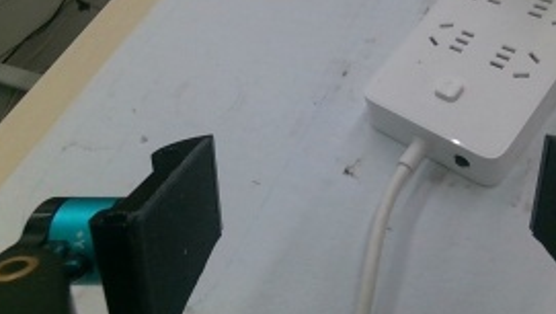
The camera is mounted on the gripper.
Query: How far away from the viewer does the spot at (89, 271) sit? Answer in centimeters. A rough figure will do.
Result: 8 centimeters
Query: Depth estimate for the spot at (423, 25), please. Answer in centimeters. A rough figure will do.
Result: 26 centimeters
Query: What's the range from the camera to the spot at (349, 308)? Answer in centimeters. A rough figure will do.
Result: 22 centimeters
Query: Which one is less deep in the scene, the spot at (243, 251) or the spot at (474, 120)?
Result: the spot at (474, 120)
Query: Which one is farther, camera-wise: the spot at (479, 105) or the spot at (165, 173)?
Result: the spot at (479, 105)
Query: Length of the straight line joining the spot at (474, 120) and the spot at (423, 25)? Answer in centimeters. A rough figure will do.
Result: 8 centimeters
